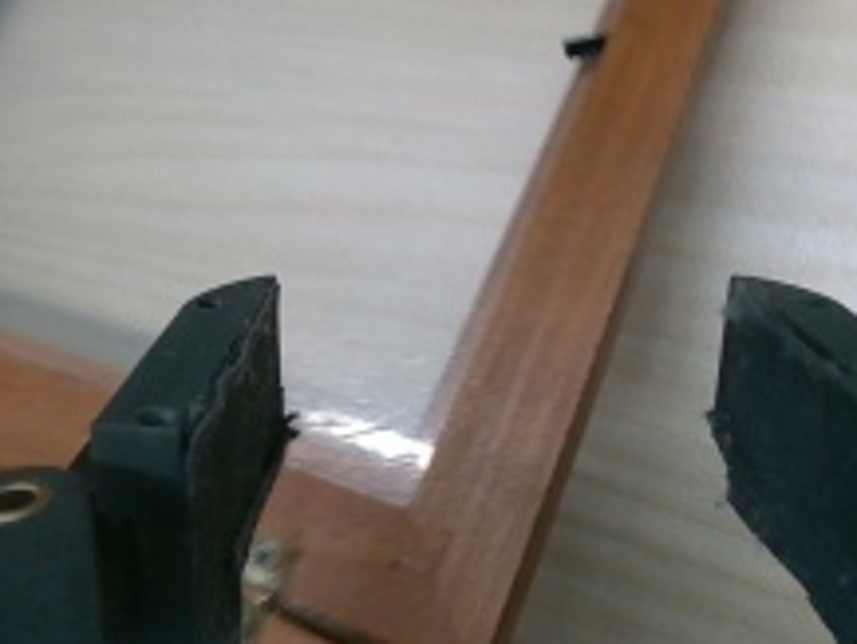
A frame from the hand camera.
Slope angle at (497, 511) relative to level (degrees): 12
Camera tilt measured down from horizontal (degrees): 61
